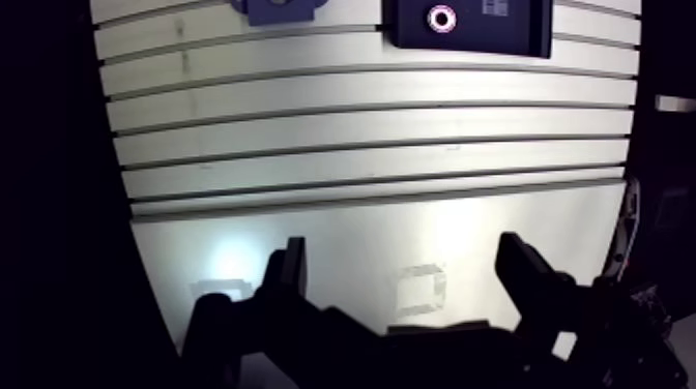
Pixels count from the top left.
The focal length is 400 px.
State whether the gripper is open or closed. The gripper is open, with its two fingers spread apart.
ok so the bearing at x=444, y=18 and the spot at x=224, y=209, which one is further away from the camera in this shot The spot at x=224, y=209
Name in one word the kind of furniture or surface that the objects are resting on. Table
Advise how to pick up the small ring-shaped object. Grip its outer edge gently.
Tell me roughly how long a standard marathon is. A standard marathon is about 42.2 kilometres, or 26.2 miles, long.
